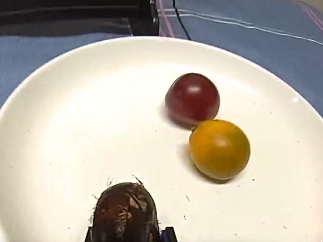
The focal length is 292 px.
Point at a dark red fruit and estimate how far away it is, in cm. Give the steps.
Position in the image: (191, 98)
Endpoints: (166, 109), (217, 89)
Apparent size = √((217 − 166)² + (109 − 89)²) = 55 px
Real size ≈ 4.0 cm
Depth = focal length × real size ÷ apparent size = 292 × 4.0 ÷ 55 = 21.2 cm
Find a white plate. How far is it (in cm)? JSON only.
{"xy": [48, 156], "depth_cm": 18.6}
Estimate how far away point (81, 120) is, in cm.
21.1
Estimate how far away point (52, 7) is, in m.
0.27
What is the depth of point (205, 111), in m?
0.20
